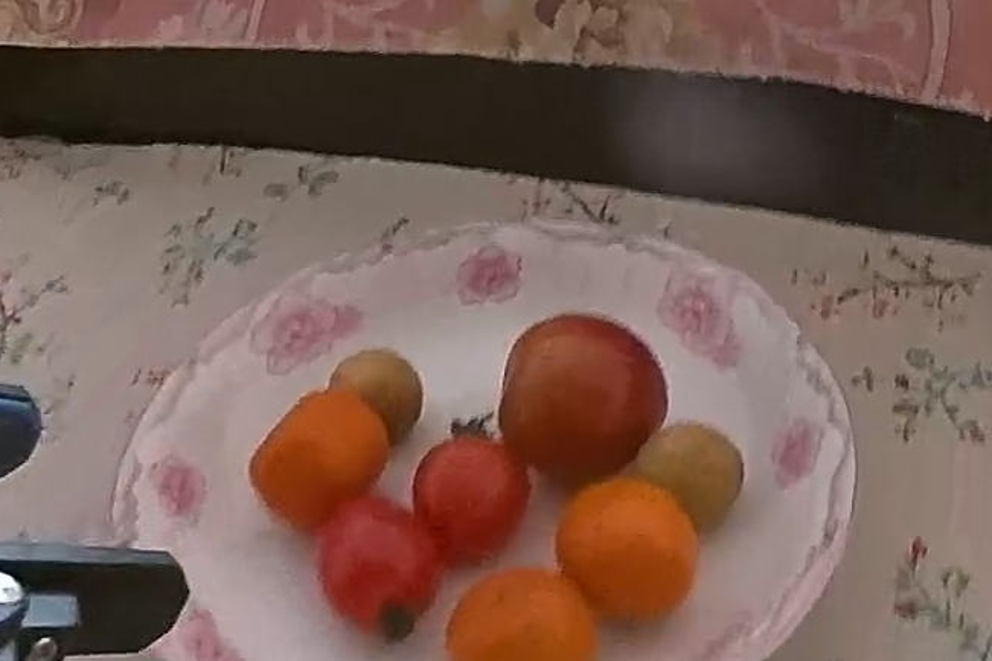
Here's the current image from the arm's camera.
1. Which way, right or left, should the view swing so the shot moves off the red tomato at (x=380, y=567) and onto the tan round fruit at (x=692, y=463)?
Right
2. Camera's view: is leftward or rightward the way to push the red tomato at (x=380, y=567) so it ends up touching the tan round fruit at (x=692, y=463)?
Rightward
